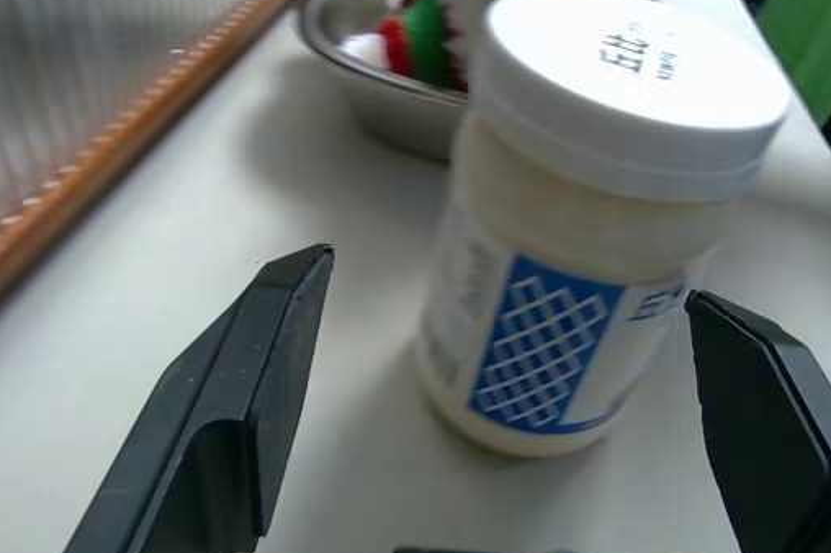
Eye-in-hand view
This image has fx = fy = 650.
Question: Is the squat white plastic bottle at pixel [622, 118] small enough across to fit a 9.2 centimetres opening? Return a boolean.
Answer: True

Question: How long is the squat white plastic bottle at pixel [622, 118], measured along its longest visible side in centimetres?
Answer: 11.0 centimetres

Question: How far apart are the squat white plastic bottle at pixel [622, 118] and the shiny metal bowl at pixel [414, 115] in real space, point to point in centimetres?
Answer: 13.9 centimetres

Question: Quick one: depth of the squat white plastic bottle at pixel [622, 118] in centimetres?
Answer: 10.5 centimetres

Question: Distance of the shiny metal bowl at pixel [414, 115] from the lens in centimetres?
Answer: 23.4 centimetres

